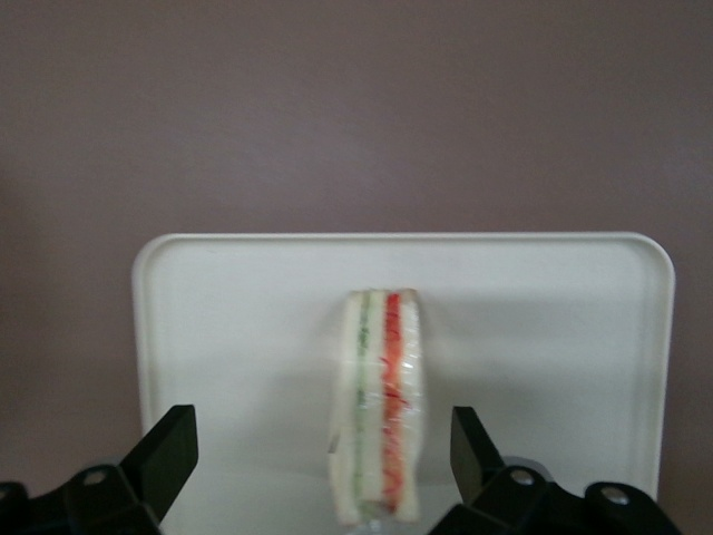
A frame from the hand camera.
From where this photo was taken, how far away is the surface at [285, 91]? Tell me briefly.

About 30.3 centimeters from the camera.

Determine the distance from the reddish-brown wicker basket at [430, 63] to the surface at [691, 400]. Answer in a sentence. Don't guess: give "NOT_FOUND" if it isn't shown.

NOT_FOUND

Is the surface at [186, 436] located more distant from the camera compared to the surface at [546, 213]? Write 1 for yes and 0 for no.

0

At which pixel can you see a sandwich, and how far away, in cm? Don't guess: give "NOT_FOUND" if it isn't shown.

[382, 406], 25.5 centimeters

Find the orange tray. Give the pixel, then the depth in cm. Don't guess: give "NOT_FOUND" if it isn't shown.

NOT_FOUND

